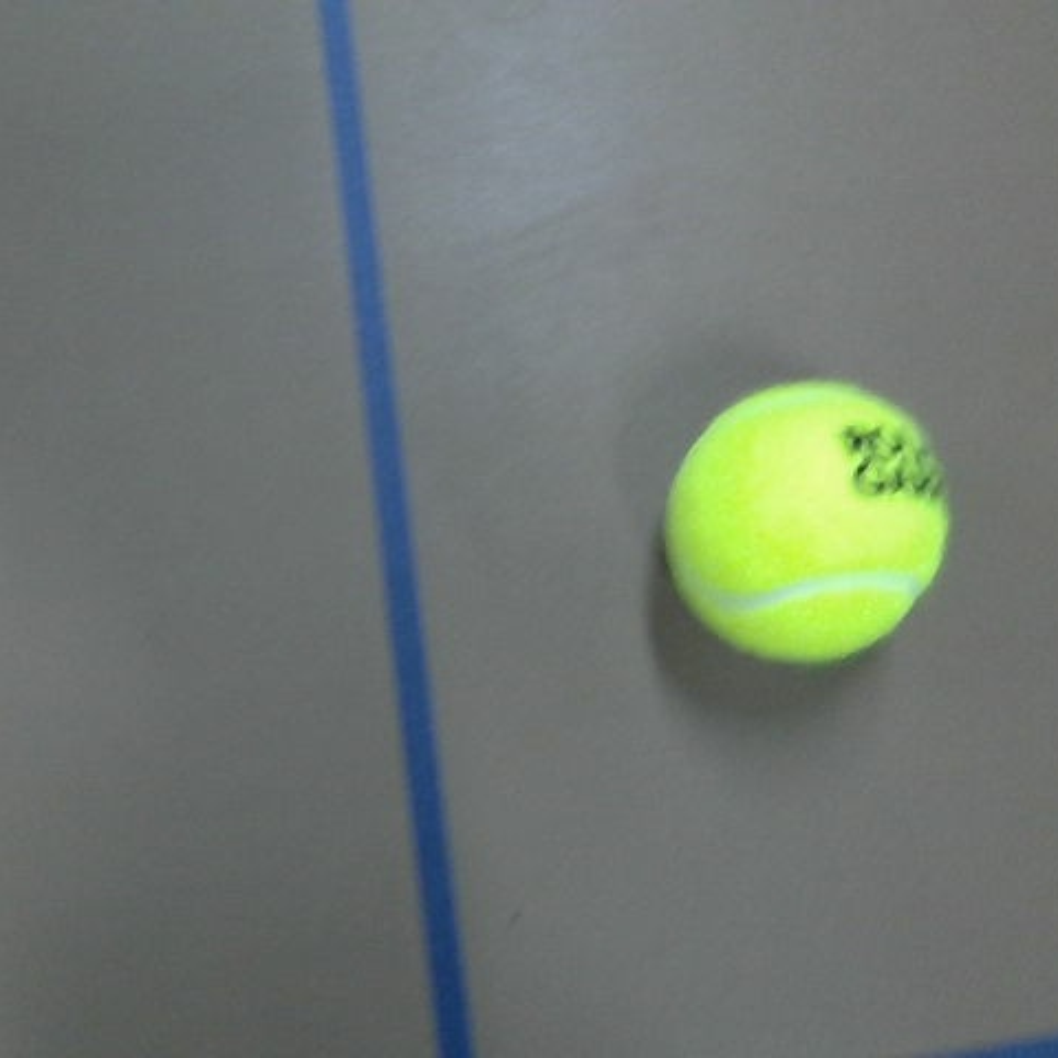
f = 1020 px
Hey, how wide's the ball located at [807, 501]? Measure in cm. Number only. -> 6
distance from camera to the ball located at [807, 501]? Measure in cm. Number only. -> 23
